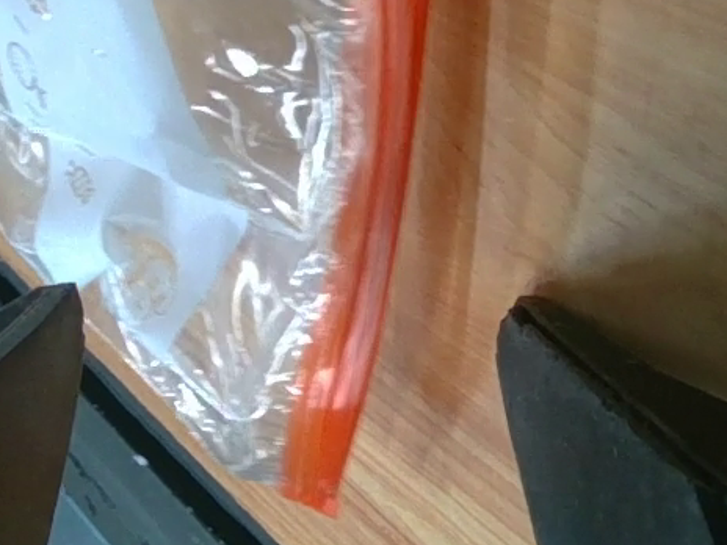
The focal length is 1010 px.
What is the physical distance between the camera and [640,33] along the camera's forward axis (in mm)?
111

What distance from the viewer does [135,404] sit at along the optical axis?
35.1cm

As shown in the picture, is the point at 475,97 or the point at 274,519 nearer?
the point at 475,97

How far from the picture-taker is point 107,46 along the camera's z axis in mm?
184

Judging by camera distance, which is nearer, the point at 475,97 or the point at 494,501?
the point at 475,97

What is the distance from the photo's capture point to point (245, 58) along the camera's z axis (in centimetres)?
15.7

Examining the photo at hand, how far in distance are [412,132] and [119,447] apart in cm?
27.3

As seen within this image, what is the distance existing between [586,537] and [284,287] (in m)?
0.083

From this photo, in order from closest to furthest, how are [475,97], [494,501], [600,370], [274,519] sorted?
[600,370]
[475,97]
[494,501]
[274,519]

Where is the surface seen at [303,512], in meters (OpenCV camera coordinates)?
(-0.017, 0.063, 0.273)

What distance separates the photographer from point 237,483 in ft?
0.995

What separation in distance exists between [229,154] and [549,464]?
0.080 meters

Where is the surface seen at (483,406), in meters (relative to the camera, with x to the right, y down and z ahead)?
(0.020, 0.022, 0.176)

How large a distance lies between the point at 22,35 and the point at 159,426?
175 mm

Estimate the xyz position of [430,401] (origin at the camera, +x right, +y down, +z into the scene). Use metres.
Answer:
(0.012, 0.023, 0.190)

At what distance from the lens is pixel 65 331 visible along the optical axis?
0.124m

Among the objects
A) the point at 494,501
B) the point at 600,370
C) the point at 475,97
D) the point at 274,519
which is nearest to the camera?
the point at 600,370

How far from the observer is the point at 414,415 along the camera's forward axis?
197mm

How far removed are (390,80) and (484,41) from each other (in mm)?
13

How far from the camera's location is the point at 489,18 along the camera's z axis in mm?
127

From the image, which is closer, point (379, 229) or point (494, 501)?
point (379, 229)

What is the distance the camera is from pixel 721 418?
0.096m

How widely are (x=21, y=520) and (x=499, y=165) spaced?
7.6 cm
